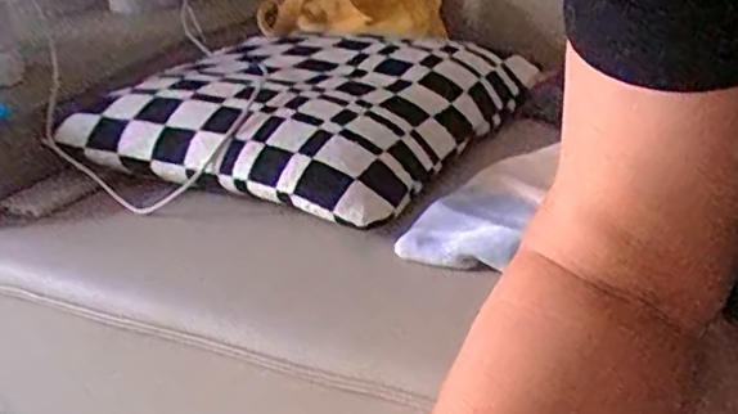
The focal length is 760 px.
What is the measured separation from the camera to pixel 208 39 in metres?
1.047

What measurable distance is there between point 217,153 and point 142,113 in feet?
0.443

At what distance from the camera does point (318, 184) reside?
2.209ft

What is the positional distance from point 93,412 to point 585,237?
601 millimetres

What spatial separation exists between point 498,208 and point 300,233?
0.188m

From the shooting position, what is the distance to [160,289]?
675mm

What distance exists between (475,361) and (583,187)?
84mm

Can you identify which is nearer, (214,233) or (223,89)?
(214,233)

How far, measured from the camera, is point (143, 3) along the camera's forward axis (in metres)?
1.284

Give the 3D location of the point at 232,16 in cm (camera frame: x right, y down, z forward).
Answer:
(-20.3, -28.3, 113.1)

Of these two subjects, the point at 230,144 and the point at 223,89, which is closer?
the point at 230,144

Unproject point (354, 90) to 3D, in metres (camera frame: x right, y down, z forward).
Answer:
(-0.016, -0.123, 0.805)

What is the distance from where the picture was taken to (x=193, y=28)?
100.1 centimetres

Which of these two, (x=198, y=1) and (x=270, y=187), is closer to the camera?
(x=270, y=187)

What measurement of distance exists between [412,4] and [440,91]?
0.259 meters

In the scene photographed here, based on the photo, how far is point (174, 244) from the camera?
72.1 centimetres

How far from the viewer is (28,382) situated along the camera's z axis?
780 millimetres

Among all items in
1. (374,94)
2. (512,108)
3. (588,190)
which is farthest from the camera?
(512,108)

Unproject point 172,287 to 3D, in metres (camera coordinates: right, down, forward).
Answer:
(-0.174, 0.071, 0.679)

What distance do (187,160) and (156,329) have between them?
0.604ft

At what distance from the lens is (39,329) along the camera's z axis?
711 mm

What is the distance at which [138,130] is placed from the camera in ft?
2.586

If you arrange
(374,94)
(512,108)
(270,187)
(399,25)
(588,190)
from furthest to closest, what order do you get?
(399,25) > (512,108) > (374,94) > (270,187) > (588,190)
